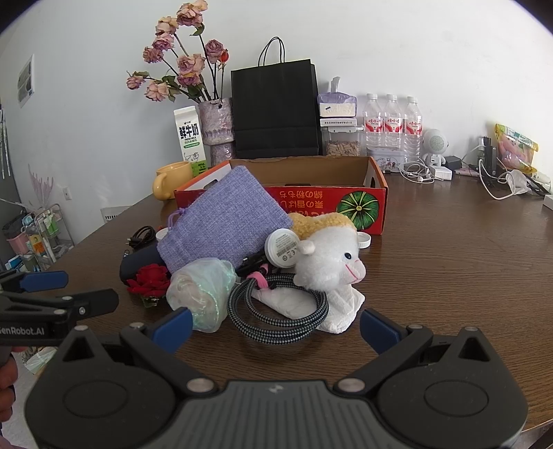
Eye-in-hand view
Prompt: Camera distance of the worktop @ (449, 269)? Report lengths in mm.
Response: Roughly 263 mm from the viewpoint.

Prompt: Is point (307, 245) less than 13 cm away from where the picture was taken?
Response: No.

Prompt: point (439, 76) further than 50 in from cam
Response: No.

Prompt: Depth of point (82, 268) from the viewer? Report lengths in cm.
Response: Somewhere near 35.2 cm.

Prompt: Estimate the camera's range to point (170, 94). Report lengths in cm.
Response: It's roughly 63.8 cm from the lens.

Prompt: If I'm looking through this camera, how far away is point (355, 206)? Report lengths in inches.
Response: Somewhere near 13.0 in.

